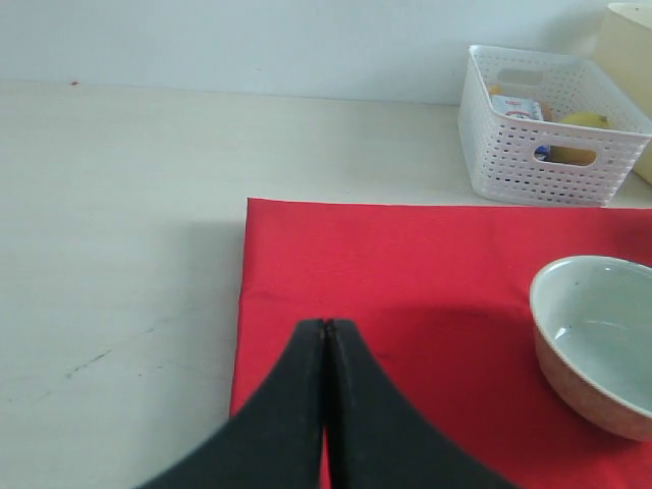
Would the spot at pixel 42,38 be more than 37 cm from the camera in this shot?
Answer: yes
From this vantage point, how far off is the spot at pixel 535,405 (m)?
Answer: approximately 0.296 m
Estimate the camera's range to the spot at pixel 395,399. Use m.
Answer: approximately 0.081 m
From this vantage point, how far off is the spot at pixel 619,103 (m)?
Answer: approximately 0.503 m
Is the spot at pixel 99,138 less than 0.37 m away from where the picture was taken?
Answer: no
